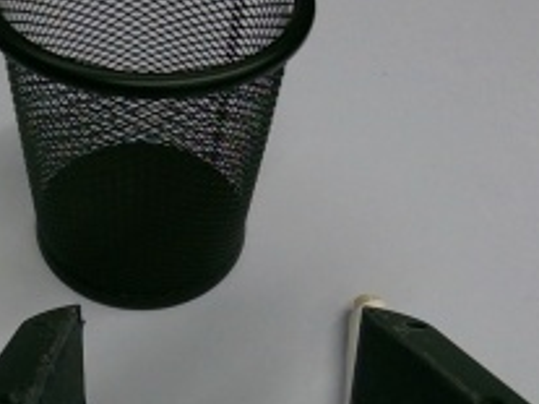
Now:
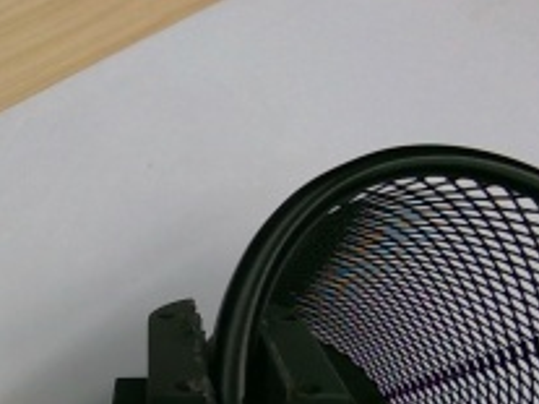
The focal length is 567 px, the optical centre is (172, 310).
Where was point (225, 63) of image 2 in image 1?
out of view
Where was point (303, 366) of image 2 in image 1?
on the gripper
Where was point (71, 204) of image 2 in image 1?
hidden
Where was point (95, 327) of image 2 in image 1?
hidden
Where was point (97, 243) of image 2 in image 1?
hidden
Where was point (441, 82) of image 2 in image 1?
out of view
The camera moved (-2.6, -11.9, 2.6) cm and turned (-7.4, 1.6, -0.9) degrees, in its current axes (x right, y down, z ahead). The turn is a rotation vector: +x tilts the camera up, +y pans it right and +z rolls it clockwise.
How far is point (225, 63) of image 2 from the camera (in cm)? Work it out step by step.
In image 1: out of view, so can't triangulate
Depth ≈ 28.5 cm
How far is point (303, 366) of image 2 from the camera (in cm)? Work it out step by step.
In image 1: it moves with the camera, so can't triangulate
Depth ≈ 8.6 cm
